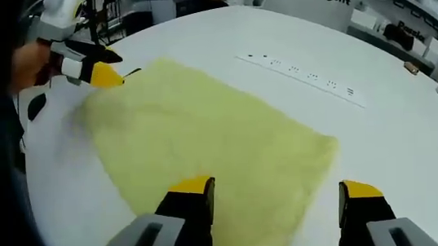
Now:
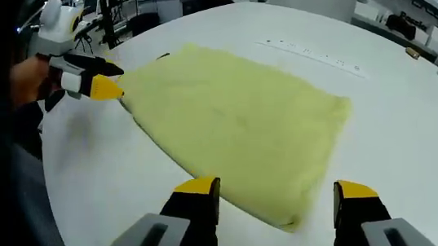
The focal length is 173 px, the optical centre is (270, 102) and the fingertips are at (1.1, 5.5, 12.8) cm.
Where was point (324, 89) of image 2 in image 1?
[309, 125]
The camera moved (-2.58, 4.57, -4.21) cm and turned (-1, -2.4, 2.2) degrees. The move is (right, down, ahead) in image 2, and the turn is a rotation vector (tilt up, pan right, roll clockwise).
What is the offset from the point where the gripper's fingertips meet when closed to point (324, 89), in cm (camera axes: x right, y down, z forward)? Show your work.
Match in image 1: (309, 125)
Lens distortion: small
With the camera's turn undone = (309, 125) rotated by (1, 2.4, -2.2) degrees = (317, 120)
Shift in y = 120 - 89 = 31 px
Pixels from centre = 120 - 102 = 18 px
Depth = (focal length × move down - pixels from centre × move ahead) / shift = (173 × 4.57 - 18 × (-4.21)) / 31 = (790.61 - (-75.78)) / 31 = 866.39 / 31 = 27.9 cm
Right of the camera ≈ 9.1 cm
Down from the camera ≈ -2.3 cm
From the fingertips = (right, down, depth) - fingertips = (9.1, -2.3, 27.9) - (1.1, 5.5, 12.8) = (8.0, -7.8, 15.1) cm
Between the fingers? no
